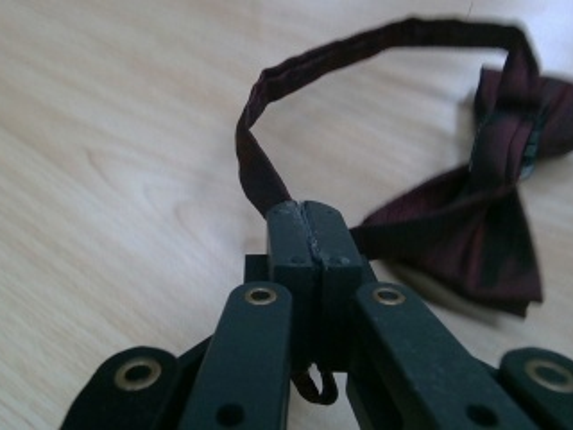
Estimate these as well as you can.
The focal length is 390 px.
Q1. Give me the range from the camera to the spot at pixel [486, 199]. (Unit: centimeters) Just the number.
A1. 13.4

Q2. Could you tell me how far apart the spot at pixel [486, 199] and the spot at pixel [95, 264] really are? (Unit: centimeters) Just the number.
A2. 13.4

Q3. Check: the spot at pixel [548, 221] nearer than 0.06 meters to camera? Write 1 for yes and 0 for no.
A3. 0

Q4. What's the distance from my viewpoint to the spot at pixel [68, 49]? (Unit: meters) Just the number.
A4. 0.186

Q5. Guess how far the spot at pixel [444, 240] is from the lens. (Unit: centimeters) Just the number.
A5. 12.8

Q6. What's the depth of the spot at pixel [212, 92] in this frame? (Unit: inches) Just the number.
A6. 6.9

